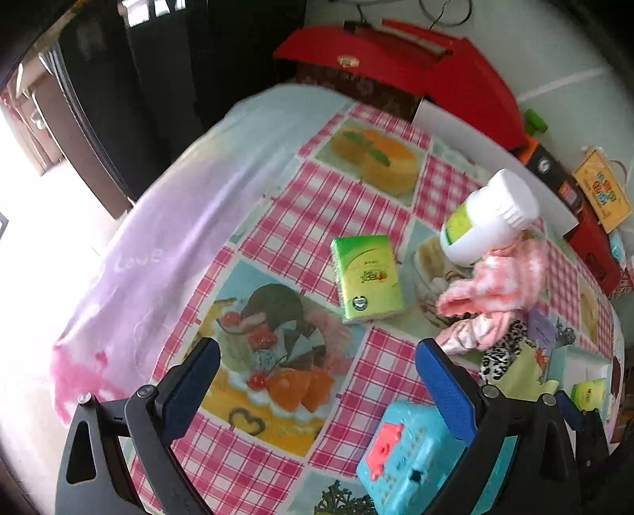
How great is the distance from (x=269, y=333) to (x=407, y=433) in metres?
0.112

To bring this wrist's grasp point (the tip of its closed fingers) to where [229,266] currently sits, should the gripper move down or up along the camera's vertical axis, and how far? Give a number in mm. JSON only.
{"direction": "up", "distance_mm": 40}

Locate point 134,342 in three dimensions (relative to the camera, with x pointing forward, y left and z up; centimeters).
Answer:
(14.7, 14.3, -5.5)

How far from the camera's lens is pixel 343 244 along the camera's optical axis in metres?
0.177

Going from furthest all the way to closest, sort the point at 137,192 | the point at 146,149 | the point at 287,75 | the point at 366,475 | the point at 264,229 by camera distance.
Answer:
the point at 287,75, the point at 137,192, the point at 146,149, the point at 264,229, the point at 366,475

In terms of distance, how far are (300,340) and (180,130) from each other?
62.3cm

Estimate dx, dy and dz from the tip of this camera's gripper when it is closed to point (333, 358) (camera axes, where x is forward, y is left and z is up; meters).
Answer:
(0.038, -0.013, -0.028)

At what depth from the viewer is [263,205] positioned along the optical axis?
0.671 ft

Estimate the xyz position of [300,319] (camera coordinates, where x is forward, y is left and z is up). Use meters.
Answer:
(0.174, 0.011, -0.034)

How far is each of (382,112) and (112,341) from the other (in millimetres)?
426

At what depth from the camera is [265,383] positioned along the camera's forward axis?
153 millimetres

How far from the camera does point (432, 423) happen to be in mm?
91

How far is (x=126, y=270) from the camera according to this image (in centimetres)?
16.7

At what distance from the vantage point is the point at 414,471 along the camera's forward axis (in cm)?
7.8

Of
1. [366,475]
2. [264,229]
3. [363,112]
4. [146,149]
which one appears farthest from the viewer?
[146,149]

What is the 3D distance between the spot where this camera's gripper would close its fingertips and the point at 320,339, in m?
0.043

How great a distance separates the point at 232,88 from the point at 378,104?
0.323 metres

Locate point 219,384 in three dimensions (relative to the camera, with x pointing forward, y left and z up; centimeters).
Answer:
(14.8, 6.8, -7.8)

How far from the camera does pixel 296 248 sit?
193 mm

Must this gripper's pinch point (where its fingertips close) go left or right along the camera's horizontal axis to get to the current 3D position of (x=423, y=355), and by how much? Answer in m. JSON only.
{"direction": "right", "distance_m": 0.050}

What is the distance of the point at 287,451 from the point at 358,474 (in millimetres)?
54

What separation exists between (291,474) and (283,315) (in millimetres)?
123

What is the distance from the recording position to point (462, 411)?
6.2 cm

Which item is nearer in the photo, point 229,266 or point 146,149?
point 229,266

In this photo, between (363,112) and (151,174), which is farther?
(151,174)

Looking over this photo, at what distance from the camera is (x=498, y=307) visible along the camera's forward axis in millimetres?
134

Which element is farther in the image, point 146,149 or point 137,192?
point 137,192
